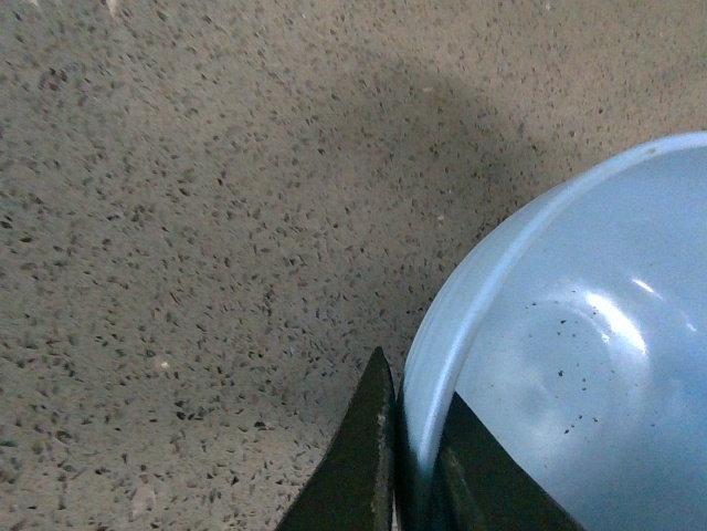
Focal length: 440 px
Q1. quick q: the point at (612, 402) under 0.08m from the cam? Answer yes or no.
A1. no

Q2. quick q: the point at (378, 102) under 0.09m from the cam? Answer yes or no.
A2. no

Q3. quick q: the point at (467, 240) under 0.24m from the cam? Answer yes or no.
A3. yes

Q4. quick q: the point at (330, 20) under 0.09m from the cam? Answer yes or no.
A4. no

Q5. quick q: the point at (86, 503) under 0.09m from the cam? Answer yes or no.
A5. no

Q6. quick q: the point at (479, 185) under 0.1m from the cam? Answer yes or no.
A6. no

